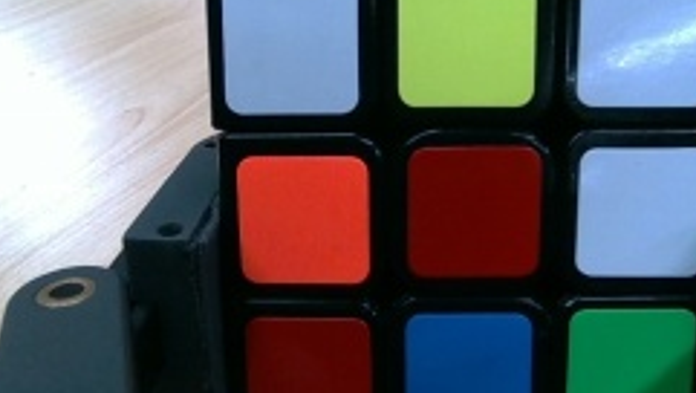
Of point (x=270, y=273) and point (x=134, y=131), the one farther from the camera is point (x=134, y=131).
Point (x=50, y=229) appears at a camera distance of twenty-two centimetres.
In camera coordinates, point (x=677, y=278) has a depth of seven centimetres.
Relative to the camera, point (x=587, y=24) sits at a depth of seven centimetres.
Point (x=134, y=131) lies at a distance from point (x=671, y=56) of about twenty-three centimetres.
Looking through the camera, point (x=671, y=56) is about seven centimetres away.
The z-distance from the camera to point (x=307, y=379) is eight centimetres.
